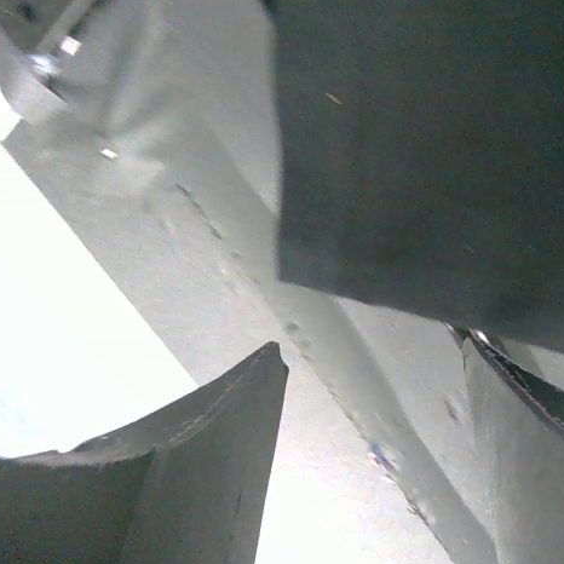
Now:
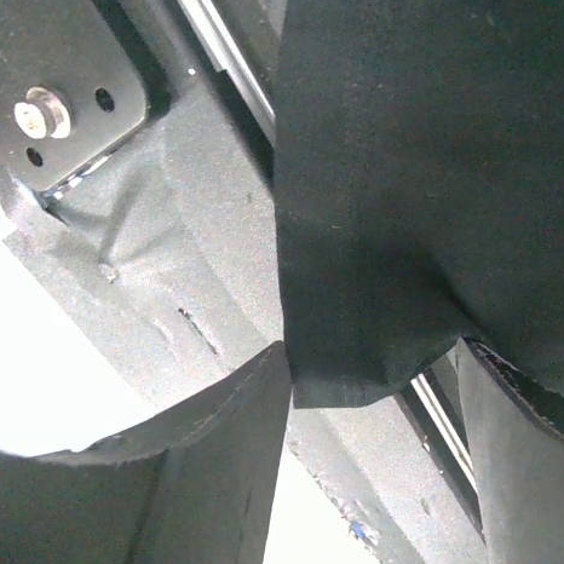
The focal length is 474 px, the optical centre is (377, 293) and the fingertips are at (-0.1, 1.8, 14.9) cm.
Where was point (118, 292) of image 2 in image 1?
[115, 173]
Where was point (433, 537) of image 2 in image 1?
[463, 453]
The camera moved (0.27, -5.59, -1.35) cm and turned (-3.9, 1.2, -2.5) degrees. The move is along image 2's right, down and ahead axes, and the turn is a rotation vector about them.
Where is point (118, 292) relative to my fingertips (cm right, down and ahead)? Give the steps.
In image 1: (115, 173)
Lens distortion: small
With the camera's turn undone = (115, 173) rotated by (3.9, -1.2, 2.5) degrees = (103, 124)
Shift in y = 124 - 292 = -168 px
Pixels from centre = 124 - 293 = -169 px
Depth = (focal length * move down - pixels from centre * move ahead) / shift = (474 * (-5.59) - (-169) * (-1.35)) / (-168) = (-2649.66 - 228.15) / (-168) = -2877.81 / (-168) = 17.1 cm
Right of the camera ≈ -9.5 cm
Down from the camera ≈ 0.0 cm
Offset = (right, down, depth) - fingertips = (-9.5, 0.0, 17.1) - (-0.1, 1.8, 14.9) = (-9.4, -1.8, 2.2) cm
If I closed now, would that point be between the fingertips? no
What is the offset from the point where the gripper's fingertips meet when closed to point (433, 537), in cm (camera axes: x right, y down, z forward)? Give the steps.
In image 1: (463, 453)
Lens distortion: small
With the camera's turn undone = (463, 453) rotated by (3.9, -1.2, 2.5) degrees = (445, 421)
Shift in y = 421 - 537 = -116 px
Pixels from centre = 421 - 293 = 128 px
Depth = (focal length * move down - pixels from centre * move ahead) / shift = (474 * (-5.59) - 128 * (-1.35)) / (-116) = (-2649.66 - (-172.8)) / (-116) = -2476.86 / (-116) = 21.4 cm
Right of the camera ≈ 2.6 cm
Down from the camera ≈ 11.2 cm
Offset = (right, down, depth) - fingertips = (2.6, 11.2, 21.4) - (-0.1, 1.8, 14.9) = (2.7, 9.4, 6.5) cm
If I closed now, would that point be between the fingertips? no
